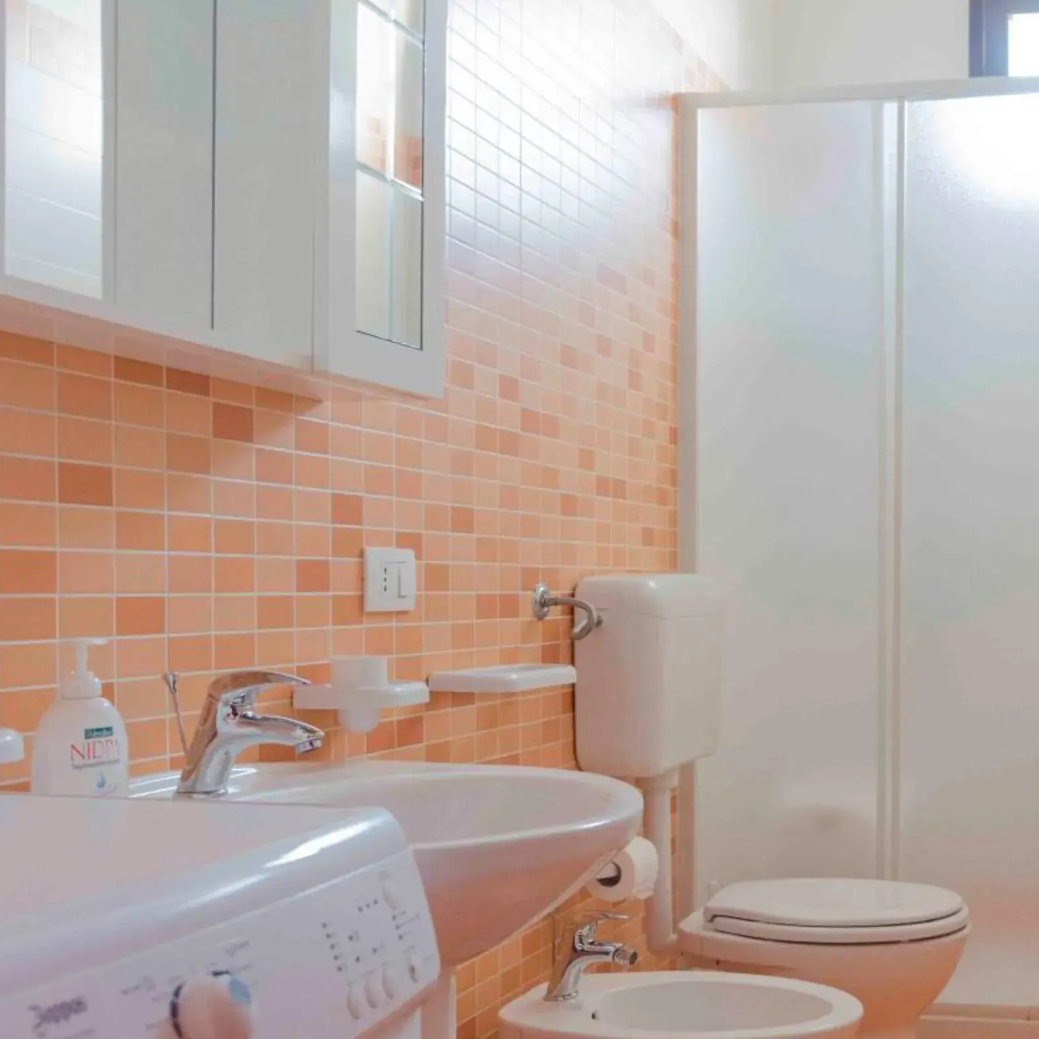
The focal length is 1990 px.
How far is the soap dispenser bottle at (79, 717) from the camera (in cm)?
156.5
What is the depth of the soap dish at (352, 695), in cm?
210.9
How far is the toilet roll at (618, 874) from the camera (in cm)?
281.8
